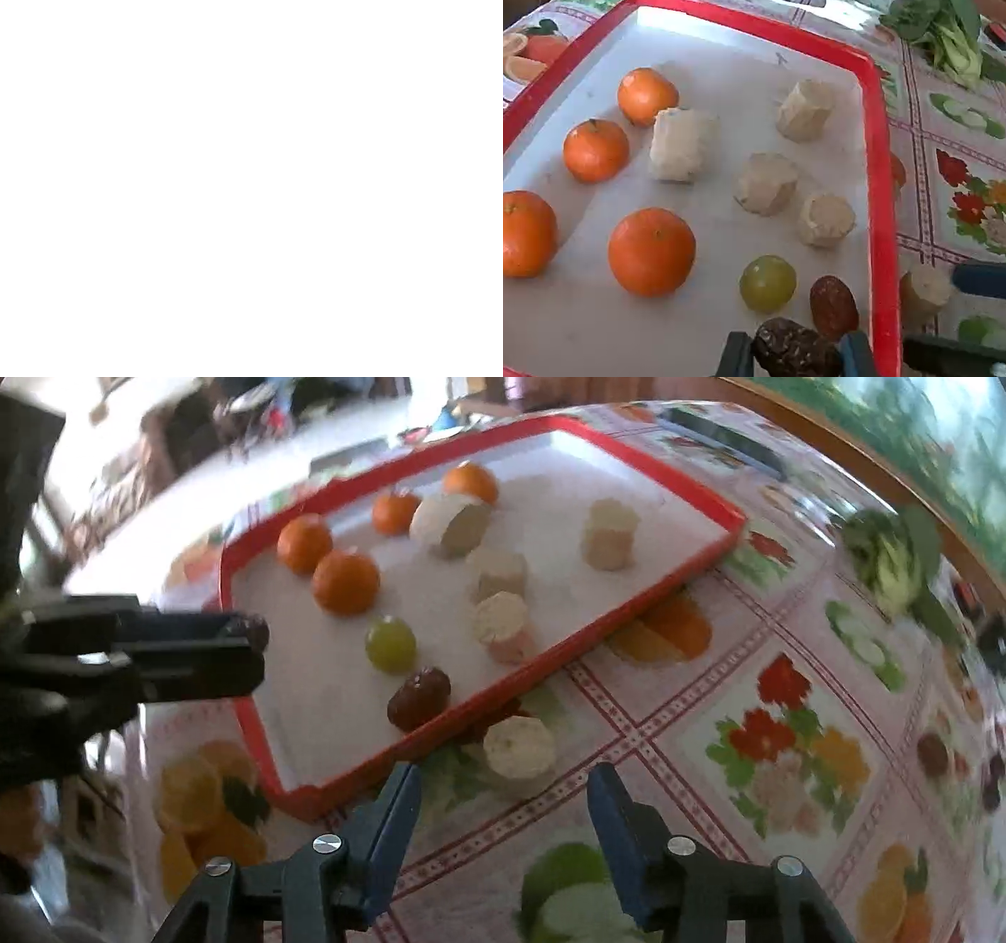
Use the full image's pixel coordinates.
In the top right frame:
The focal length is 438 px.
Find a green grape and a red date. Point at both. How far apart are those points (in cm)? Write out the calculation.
Green grape: at (766, 284), depth ≈ 17.5 cm
Red date: at (832, 307), depth ≈ 18.5 cm
Gap across the image ≈ 2.9 cm
Depth gap = 18.5 − 17.5 = 1.0 cm
Distance = √(gap across the image² + depth gap²) = √(2.9² + 1.0²) = 3.1 cm
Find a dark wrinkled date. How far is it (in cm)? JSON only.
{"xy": [797, 356], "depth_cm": 11.3}
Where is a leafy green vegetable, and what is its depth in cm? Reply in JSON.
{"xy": [943, 29], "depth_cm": 42.5}
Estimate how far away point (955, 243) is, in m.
0.262
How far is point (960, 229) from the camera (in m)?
0.272
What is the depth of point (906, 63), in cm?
41.3
